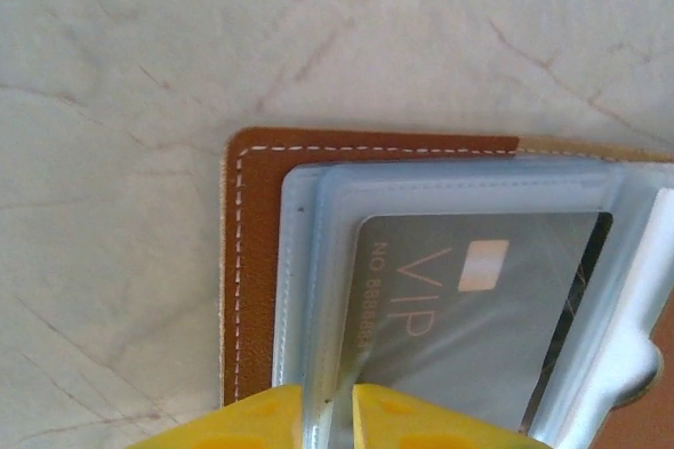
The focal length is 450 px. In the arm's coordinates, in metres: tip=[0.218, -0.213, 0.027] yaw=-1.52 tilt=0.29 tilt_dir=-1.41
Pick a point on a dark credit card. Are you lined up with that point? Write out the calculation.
Dark credit card: at (568, 315)
Where the gripper would land: (328, 407)
Error right in the picture ≈ 0.054 m
Error up in the picture ≈ 0.014 m
Picture right, in the arm's axes = (cos(yaw), sin(yaw)) = (cos(-1.52), sin(-1.52)) = (0.051, -0.999)
Picture up, in the arm's axes = (-sin(yaw), cos(yaw)) = (0.999, 0.051)
Move = error right * picture right + error up * picture up = 0.054 * (0.051, -0.999) + 0.014 * (0.999, 0.051) = (0.017, -0.053) m
Target = tip + move = (0.218, -0.213) + (0.017, -0.053) = (0.235, -0.266) m
Length of the move = sqrt(0.017^2 + (-0.053)^2) = 0.056 m
Lined up (within 0.02 m)? 0.056 >= 0.02, so no
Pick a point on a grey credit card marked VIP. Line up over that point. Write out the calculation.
Grey credit card marked VIP: at (480, 329)
Where the gripper would land: (328, 407)
Error right in the picture ≈ 0.032 m
Error up in the picture ≈ 0.014 m
Picture right, in the arm's axes = (cos(yaw), sin(yaw)) = (cos(-1.52), sin(-1.52)) = (0.051, -0.999)
Picture up, in the arm's axes = (-sin(yaw), cos(yaw)) = (0.999, 0.051)
Move = error right * picture right + error up * picture up = 0.032 * (0.051, -0.999) + 0.014 * (0.999, 0.051) = (0.016, -0.031) m
Target = tip + move = (0.218, -0.213) + (0.016, -0.031) = (0.234, -0.244) m
Length of the move = sqrt(0.016^2 + (-0.031)^2) = 0.035 m
Lined up before the move (within 0.02 m)? 0.035 >= 0.02, so no
